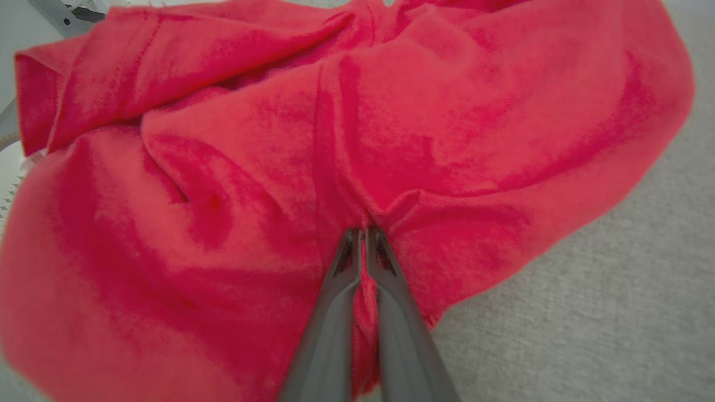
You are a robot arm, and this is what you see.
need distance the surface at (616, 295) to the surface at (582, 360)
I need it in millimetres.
Approximately 20 millimetres.
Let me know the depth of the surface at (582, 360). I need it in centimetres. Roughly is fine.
Approximately 7 centimetres.
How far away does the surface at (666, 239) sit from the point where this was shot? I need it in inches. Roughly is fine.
Approximately 3 inches.
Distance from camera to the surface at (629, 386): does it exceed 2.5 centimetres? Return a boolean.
True
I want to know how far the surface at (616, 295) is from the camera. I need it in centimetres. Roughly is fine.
Approximately 7 centimetres.
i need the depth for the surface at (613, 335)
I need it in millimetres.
Approximately 66 millimetres.
